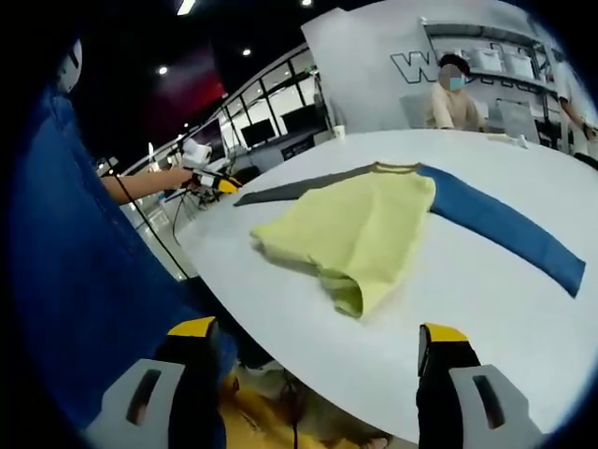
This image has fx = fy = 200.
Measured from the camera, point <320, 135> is 103.3 inches away.
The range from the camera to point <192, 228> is 25.0 inches.
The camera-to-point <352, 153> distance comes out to 29.4 inches.
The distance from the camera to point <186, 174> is 16.9 inches.
